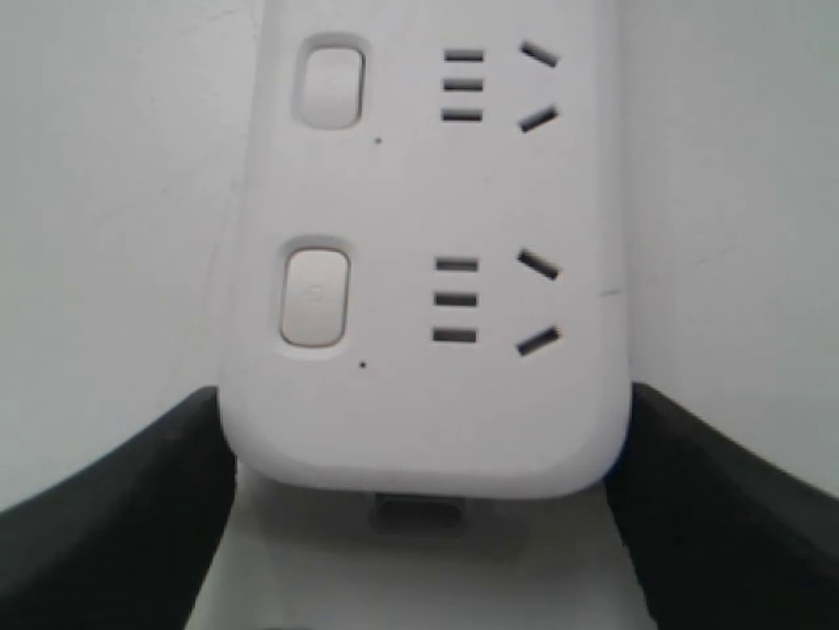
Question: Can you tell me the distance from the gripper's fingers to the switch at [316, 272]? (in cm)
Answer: 4.3

